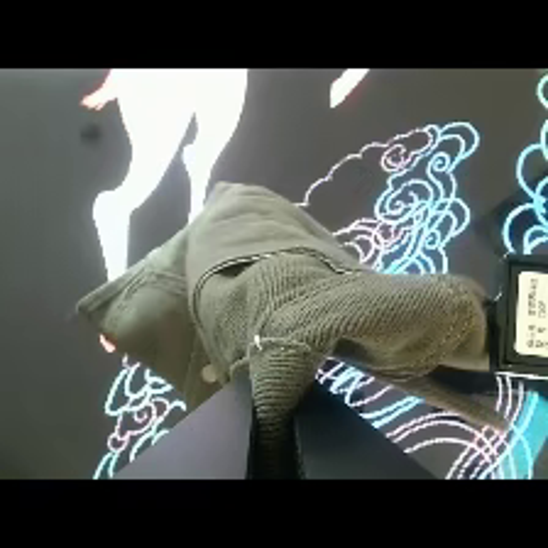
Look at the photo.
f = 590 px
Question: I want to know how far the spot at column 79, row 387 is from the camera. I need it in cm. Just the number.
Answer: 54.7

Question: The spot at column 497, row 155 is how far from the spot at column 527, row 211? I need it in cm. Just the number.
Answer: 5.7

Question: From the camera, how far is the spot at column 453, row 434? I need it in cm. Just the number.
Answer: 49.6

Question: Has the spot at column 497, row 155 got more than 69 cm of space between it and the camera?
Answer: No.

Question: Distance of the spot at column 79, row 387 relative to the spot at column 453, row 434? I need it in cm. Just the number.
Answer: 33.7

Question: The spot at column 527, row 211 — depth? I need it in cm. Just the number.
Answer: 51.8

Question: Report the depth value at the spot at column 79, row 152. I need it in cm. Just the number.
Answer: 58.2

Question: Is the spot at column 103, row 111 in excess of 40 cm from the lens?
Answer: Yes.

